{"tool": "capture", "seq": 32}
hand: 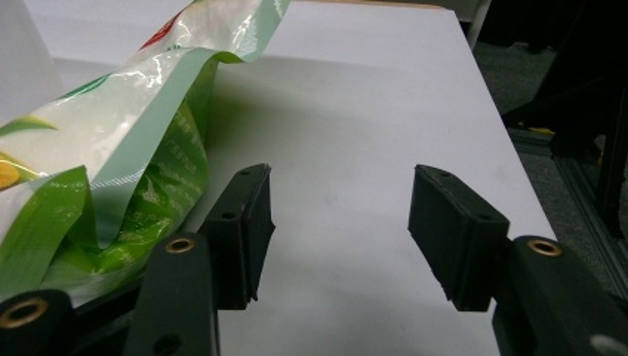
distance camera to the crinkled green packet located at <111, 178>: 3.2 inches
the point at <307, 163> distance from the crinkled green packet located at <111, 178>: 4.1 inches
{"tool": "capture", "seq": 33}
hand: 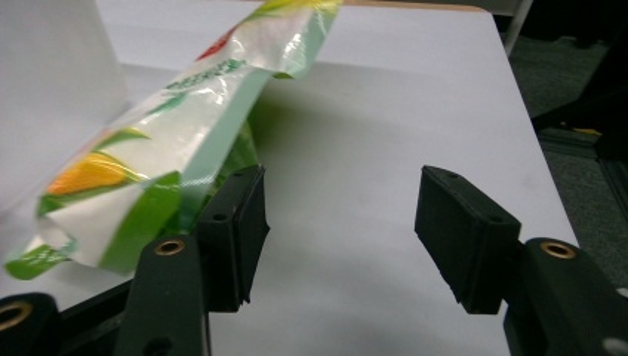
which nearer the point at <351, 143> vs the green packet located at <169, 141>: The green packet located at <169, 141>
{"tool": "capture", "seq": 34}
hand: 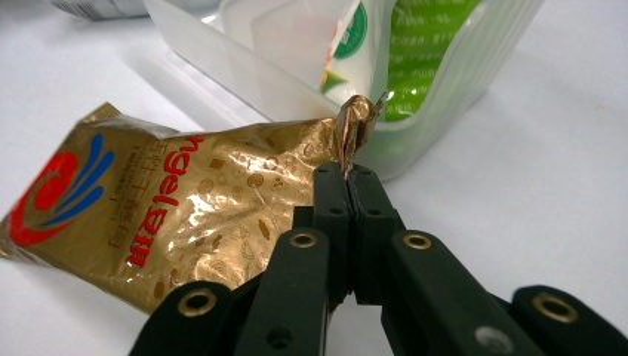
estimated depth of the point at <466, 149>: 7.1 inches
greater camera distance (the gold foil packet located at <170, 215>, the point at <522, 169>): The point at <522, 169>
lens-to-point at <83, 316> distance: 5.3 inches
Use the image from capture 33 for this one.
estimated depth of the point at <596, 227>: 35.8 inches
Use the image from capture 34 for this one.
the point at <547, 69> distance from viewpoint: 8.7 inches
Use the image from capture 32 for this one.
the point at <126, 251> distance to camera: 3.4 inches
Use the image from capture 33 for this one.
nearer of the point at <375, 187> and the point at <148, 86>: The point at <375, 187>
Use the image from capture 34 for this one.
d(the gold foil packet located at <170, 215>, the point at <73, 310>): 2.6 inches
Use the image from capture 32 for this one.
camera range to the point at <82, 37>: 11.2 inches
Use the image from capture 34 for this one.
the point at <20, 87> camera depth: 9.1 inches
